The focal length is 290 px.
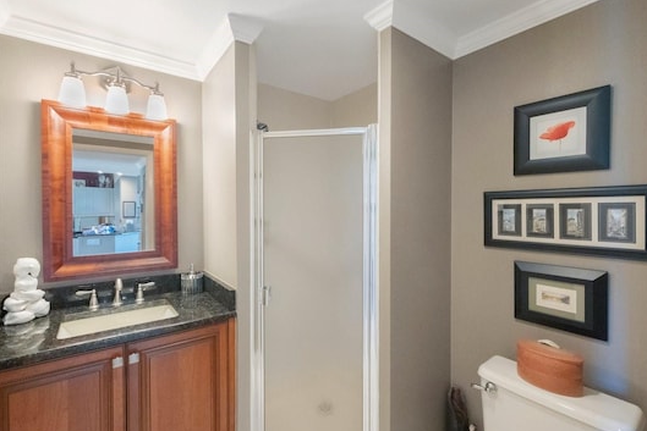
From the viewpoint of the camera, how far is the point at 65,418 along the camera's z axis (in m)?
1.10

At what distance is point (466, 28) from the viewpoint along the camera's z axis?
1.61 meters

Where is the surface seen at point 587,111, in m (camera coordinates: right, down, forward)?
(1.12, -0.44, 1.31)

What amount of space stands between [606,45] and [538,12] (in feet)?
1.08

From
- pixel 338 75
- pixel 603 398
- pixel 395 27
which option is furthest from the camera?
pixel 338 75

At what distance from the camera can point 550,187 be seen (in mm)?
1408

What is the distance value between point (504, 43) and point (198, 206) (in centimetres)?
199

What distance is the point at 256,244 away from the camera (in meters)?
1.60

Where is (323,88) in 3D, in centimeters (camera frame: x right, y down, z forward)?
(-1, -100, 233)

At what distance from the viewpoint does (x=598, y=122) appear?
1275 millimetres

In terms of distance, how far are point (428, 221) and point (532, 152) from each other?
22.5 inches

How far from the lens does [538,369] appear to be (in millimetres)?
1221

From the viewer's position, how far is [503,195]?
155cm

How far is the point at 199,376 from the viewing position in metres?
1.41

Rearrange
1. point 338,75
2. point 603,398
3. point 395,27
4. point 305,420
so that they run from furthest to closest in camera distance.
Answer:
point 338,75, point 305,420, point 395,27, point 603,398

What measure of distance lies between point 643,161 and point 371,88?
1.59 meters

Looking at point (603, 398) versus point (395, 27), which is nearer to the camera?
point (603, 398)

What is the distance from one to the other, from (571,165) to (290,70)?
1.68 meters

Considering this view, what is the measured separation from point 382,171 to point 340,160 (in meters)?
0.28

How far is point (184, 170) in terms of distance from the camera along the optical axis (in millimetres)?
1902

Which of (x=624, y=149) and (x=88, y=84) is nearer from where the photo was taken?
(x=624, y=149)

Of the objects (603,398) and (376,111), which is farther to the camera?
(376,111)

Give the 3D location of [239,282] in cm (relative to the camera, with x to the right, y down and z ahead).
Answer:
(-45, 35, 152)
